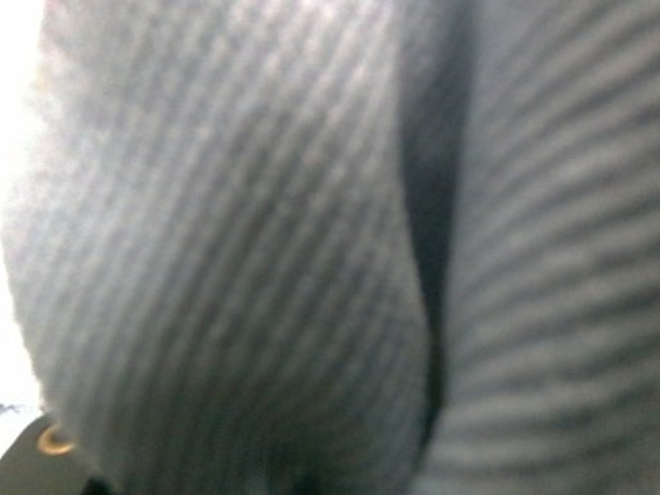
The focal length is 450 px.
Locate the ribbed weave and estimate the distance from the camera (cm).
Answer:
(285, 256), 5.3 cm

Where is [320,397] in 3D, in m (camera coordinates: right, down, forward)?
(-0.001, 0.019, 0.058)

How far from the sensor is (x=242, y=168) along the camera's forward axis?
50 mm

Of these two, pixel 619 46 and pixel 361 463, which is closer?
pixel 619 46

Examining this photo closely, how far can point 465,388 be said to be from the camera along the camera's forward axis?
0.054 meters

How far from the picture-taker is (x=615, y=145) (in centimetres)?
4.3

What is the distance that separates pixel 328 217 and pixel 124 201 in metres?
0.025

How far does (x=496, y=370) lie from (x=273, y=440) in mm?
31

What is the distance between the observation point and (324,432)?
61mm

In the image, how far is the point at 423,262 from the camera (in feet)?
0.201

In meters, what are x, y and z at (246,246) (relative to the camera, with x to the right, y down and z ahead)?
(-0.010, 0.000, 0.052)

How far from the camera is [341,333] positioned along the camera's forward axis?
5.6cm

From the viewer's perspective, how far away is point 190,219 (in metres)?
0.051

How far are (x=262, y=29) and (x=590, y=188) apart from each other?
0.038 m

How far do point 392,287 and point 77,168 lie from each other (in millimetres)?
42

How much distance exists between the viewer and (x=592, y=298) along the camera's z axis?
0.045m
